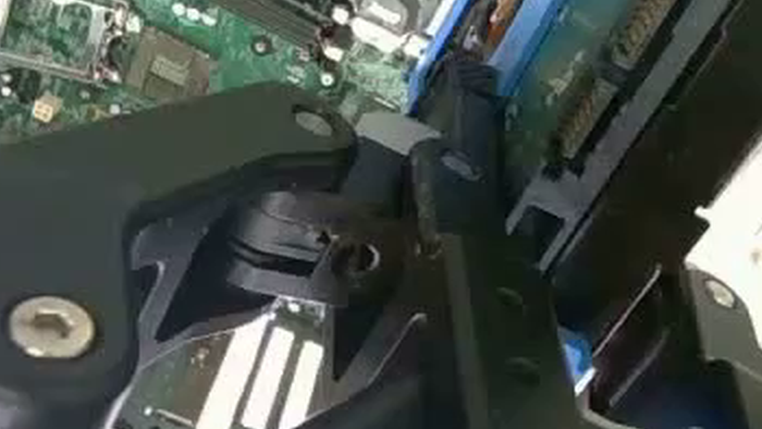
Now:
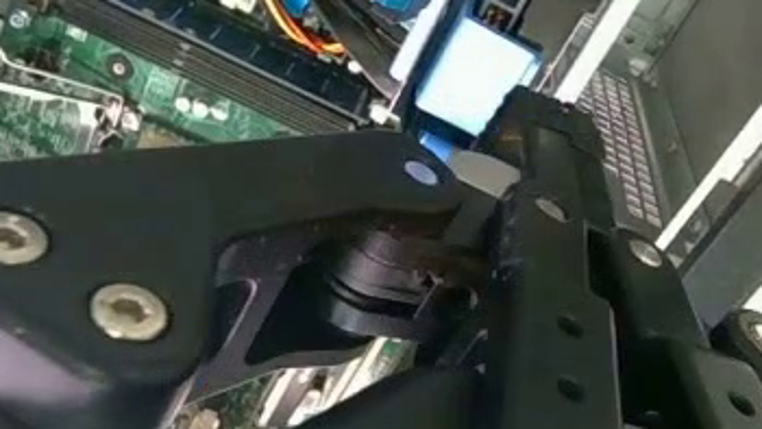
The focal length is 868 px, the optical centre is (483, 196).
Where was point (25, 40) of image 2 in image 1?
out of view
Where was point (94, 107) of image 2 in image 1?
[104, 11]
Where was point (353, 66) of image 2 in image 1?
out of view
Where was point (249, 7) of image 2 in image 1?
out of view
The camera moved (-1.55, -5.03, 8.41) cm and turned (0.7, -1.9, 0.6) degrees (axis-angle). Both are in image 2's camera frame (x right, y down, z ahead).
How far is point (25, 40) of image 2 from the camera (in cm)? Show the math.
Same point in image 1: out of view, so can't triangulate
Depth by eye ≈ 36.2 cm
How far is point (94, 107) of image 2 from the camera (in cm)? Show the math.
Same point in image 1: (104, 11)
Lens distortion: small
Without the rotation = (104, 11) rotated by (-0.7, 1.9, -0.6) degrees = (137, 28)
Disparity in y = 28 - 107 = -79 px
Pixels from centre = 28 - 196 = -168 px
Depth = (focal length · move down - pixels from centre · move ahead) / disparity = (868 · (-5.03) - (-168) · 8.41) / (-79) = (-4366.04 - (-1412.88)) / (-79) = -2953.16 / (-79) = 37.4 cm
